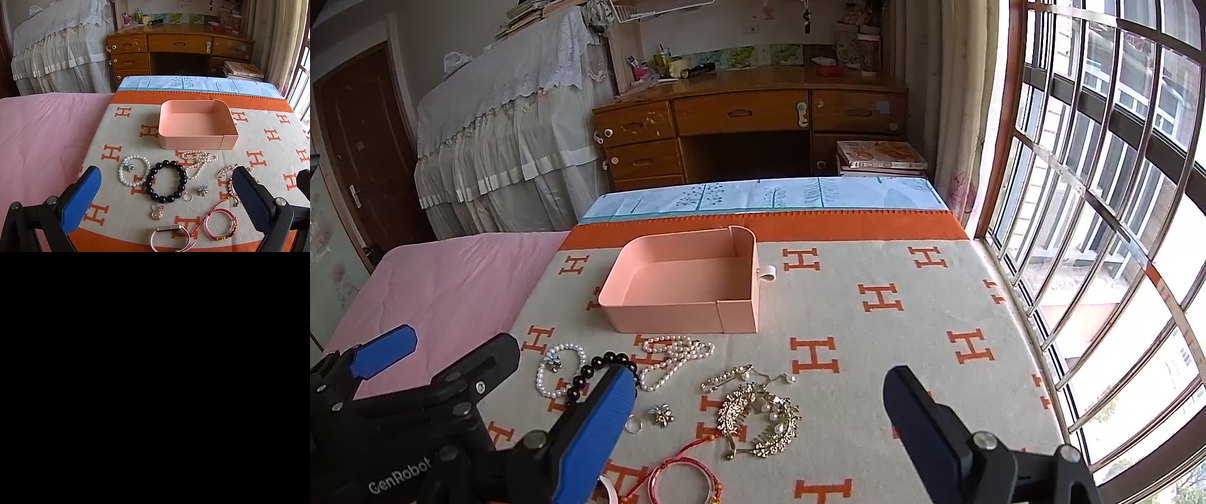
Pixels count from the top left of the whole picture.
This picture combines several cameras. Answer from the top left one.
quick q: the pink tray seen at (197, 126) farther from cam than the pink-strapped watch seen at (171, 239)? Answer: Yes
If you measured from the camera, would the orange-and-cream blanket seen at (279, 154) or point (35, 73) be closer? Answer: The orange-and-cream blanket seen at (279, 154)
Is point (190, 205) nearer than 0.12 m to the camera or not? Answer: No
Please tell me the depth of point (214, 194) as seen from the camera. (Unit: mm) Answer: Around 266 mm
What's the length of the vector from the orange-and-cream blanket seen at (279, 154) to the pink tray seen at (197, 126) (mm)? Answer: Around 240 mm
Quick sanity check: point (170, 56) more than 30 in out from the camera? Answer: Yes
